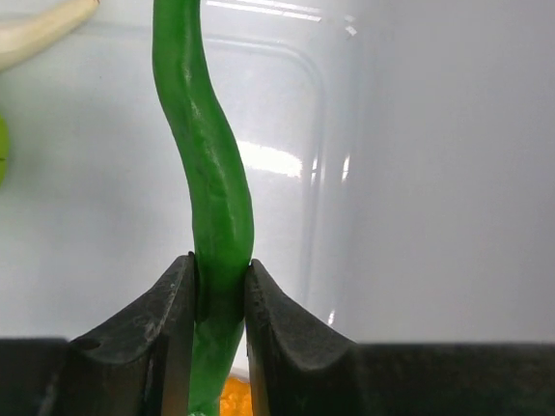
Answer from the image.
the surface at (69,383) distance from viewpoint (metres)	0.038
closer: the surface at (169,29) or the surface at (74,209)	surface at (169,29)
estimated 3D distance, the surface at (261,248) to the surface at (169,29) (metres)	0.160
